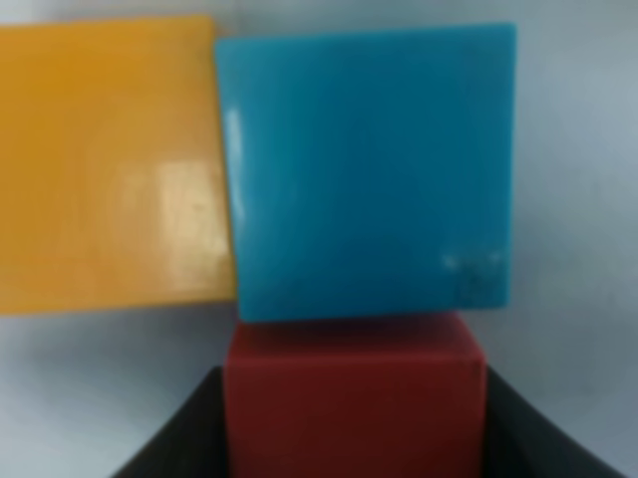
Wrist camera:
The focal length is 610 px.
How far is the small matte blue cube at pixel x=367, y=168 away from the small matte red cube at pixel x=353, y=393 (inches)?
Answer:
Approximately 1.5 inches.
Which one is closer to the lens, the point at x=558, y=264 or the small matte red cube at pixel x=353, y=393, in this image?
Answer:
The small matte red cube at pixel x=353, y=393.
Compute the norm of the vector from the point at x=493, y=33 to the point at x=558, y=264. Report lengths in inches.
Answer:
Approximately 2.2 inches.
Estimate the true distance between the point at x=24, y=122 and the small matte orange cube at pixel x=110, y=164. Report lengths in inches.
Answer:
Approximately 0.6 inches.
